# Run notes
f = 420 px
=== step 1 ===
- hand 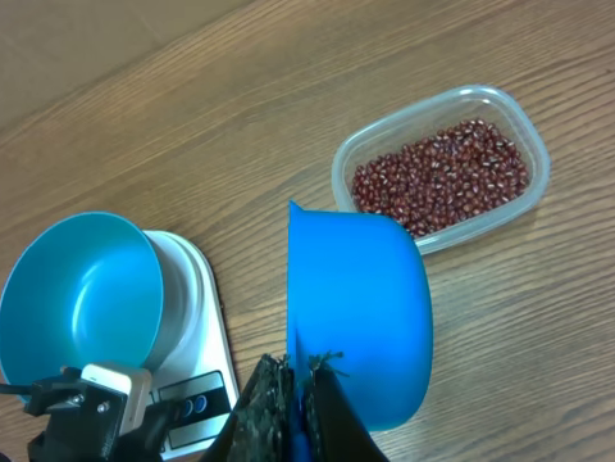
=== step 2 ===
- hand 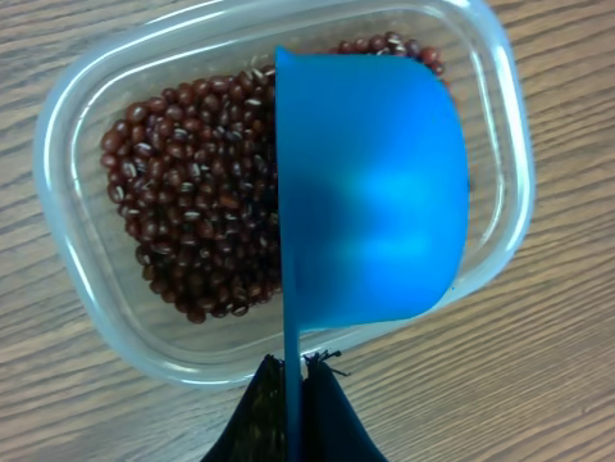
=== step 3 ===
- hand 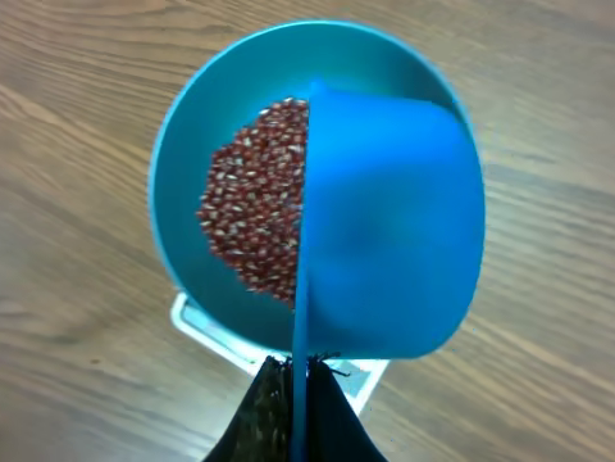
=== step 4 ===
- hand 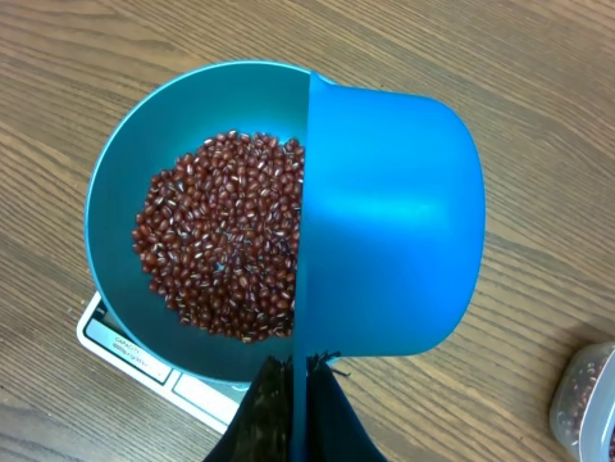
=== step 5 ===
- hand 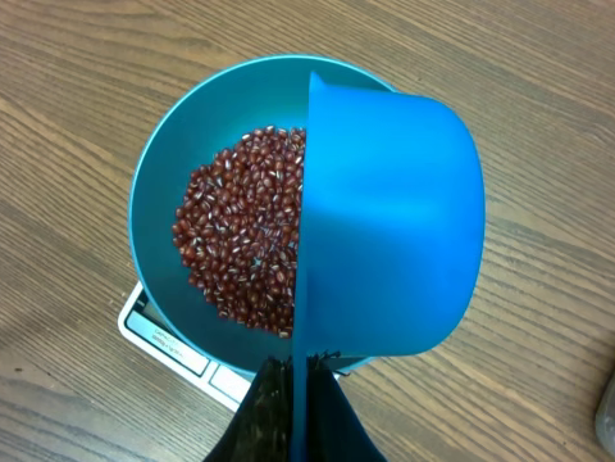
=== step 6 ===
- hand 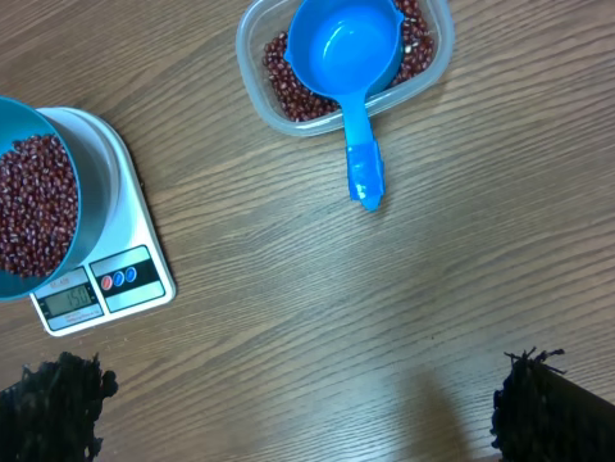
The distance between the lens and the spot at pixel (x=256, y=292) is 0.412 meters.
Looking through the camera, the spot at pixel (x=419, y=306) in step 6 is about 0.386 meters away.
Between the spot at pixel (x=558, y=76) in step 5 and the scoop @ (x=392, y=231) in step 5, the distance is 0.312 meters.
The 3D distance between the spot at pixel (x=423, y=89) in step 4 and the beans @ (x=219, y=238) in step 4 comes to 0.203 meters.
